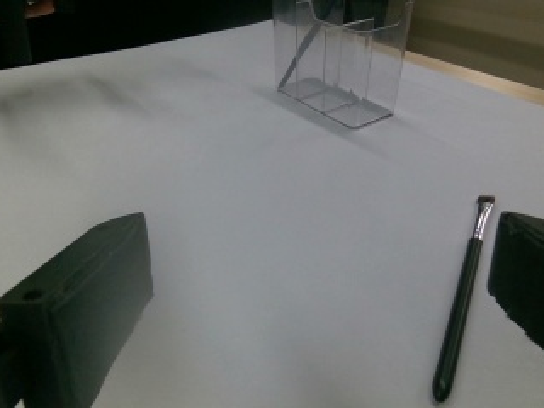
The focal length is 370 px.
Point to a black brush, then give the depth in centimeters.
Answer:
(461,306), 17.6 centimeters

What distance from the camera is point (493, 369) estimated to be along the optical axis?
0.508 feet

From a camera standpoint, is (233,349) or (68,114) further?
(68,114)

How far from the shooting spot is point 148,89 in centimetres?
42.8

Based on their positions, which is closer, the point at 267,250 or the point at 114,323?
the point at 114,323

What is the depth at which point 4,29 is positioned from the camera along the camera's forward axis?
36.2 centimetres

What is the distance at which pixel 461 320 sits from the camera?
17.1cm

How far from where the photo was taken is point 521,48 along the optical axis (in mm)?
1234

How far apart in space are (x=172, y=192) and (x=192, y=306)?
104 mm

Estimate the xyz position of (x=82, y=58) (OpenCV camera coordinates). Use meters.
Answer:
(-0.268, -0.206, 0.531)

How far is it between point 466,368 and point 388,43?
24.9 centimetres

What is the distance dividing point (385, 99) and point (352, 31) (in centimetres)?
7.6

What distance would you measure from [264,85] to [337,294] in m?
0.30

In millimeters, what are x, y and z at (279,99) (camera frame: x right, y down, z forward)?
(8, -111, 393)

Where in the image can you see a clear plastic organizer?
[344,60]

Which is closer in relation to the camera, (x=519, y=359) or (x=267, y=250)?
(x=519, y=359)

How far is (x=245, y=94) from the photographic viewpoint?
40.7 centimetres

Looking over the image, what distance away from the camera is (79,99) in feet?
1.36

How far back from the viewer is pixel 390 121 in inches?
13.50
